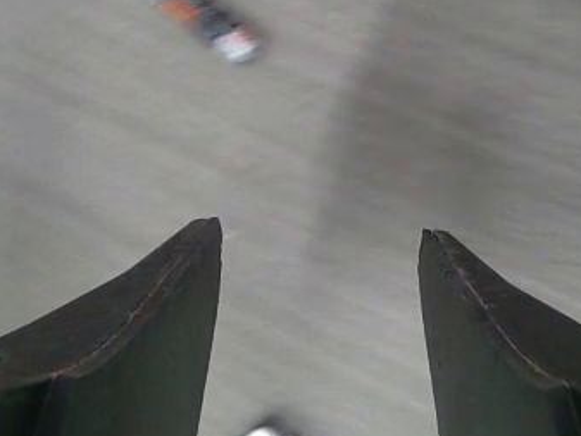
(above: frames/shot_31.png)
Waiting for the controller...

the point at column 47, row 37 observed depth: 24.3 cm.
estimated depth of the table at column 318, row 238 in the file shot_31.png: 22.5 cm.
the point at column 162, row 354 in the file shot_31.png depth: 10.1 cm.
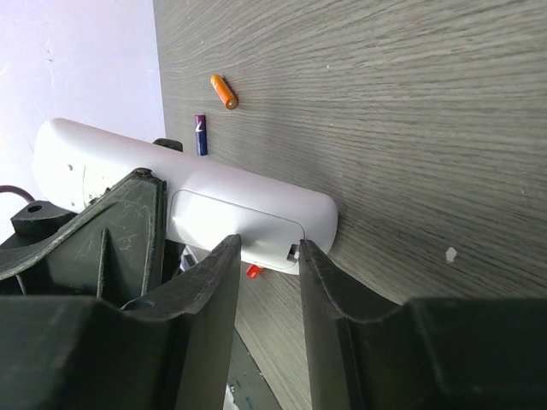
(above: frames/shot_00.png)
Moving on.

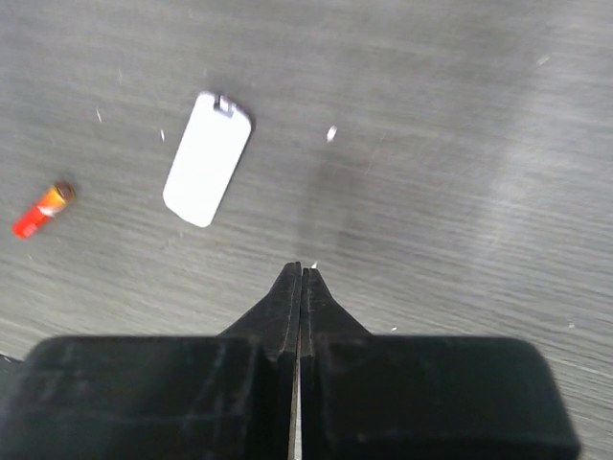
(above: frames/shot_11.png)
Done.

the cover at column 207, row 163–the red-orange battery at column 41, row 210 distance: 9.8 cm.
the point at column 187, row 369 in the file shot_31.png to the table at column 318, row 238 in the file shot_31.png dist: 11.2 cm.
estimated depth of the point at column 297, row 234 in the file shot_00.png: 14.5 cm.
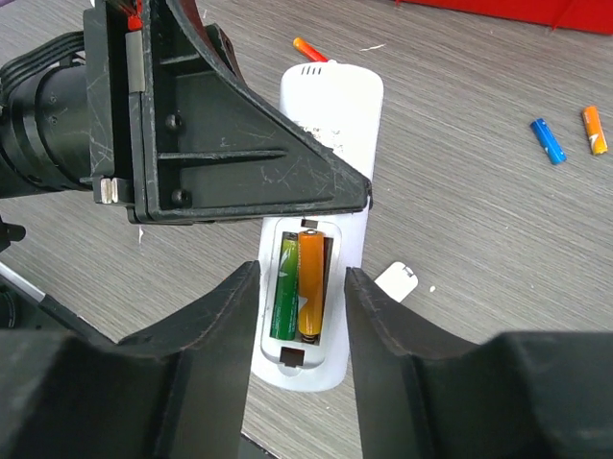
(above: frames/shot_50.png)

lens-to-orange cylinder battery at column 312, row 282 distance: 15.1 cm.
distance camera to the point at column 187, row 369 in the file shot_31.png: 11.8 cm.
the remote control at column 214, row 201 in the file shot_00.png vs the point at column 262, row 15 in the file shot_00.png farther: The point at column 262, row 15 in the file shot_00.png.
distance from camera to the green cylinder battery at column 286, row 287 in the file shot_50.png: 15.3 cm.
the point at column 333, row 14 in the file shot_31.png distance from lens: 20.6 cm.
